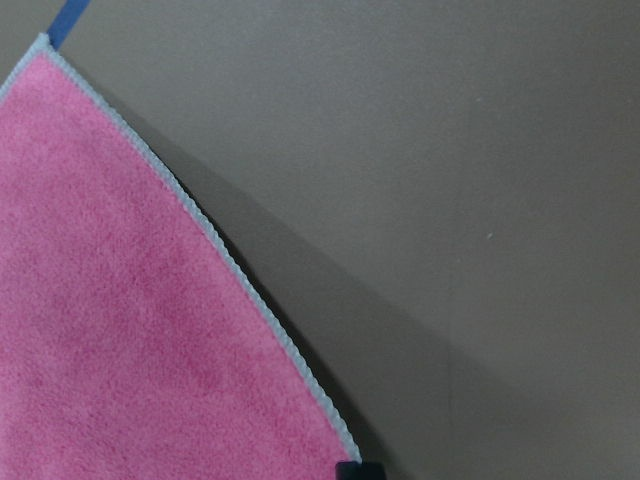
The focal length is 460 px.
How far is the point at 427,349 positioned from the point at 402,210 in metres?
0.06

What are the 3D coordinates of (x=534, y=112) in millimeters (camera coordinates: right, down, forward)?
(80, -47, 171)

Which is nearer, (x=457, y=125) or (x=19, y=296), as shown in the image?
(x=457, y=125)

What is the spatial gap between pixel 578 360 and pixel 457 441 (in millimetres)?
57

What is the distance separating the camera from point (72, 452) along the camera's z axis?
0.20m

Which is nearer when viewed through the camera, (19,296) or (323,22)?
(323,22)

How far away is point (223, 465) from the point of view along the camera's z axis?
0.18 meters

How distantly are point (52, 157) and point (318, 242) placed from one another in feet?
0.43

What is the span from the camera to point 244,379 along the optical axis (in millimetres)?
185

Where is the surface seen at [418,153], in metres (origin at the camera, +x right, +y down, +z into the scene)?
(0.039, -0.033, 0.182)

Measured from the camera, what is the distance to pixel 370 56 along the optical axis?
0.601 ft

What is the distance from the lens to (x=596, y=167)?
168 mm

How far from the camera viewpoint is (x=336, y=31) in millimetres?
185

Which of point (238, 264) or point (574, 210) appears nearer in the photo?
point (574, 210)

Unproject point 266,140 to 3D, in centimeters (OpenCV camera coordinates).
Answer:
(-2.3, -4.1, 19.5)

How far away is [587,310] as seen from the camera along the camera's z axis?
0.17 m

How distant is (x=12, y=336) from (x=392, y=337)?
17.2cm

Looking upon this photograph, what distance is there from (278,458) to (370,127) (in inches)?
5.29

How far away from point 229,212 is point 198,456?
0.331 ft

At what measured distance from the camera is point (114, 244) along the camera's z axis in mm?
201

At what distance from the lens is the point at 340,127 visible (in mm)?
188
